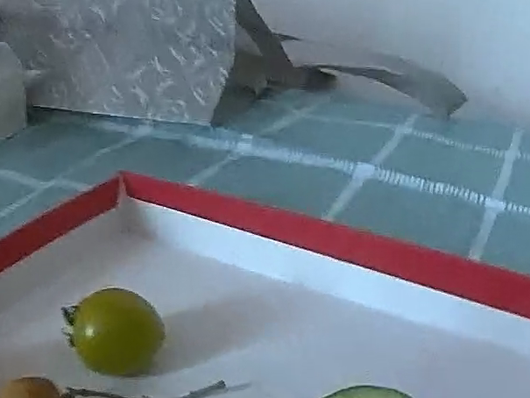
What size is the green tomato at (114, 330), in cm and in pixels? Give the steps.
Physical size ≈ 3.6 cm
Edges: (93, 293), (141, 374)
Size in pixels = √((141 - 93)² + (374 - 293)²) = 94 px
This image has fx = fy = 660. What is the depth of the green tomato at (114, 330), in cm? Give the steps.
Depth = focal length × physical size / size in pixels = 660 × 3.6 / 94 = 25.3 cm
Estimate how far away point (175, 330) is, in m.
0.277
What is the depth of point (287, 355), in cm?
27.1
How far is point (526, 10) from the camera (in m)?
0.667
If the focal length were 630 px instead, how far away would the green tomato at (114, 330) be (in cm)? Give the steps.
Depth = focal length × physical size / size in pixels = 630 × 3.6 / 94 = 24.1 cm
